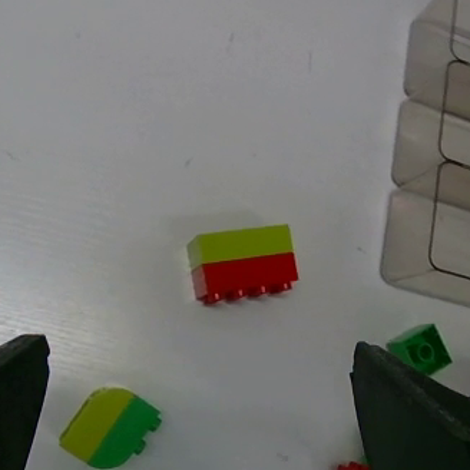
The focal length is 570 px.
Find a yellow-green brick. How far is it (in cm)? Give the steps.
Pixel: (221, 247)
Endpoints: (188, 253), (289, 235)
Size in the image = √((289 - 188)² + (253 - 235)²) = 103 px
Actual size ≈ 6.8 cm
Distance from the camera = focal length × actual size / size in the image = 570 × 6.8 / 103 = 37.6 cm
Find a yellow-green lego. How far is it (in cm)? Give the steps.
Pixel: (102, 434)
Endpoints: (88, 463), (134, 394)
Size in the image = √((134 - 88)² + (463 - 394)²) = 83 px
Actual size ≈ 4.6 cm
Distance from the camera = focal length × actual size / size in the image = 570 × 4.6 / 83 = 31.6 cm
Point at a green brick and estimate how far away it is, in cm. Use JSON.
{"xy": [417, 347], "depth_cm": 39.6}
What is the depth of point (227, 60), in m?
0.41
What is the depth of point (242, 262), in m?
0.36
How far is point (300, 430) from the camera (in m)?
0.39
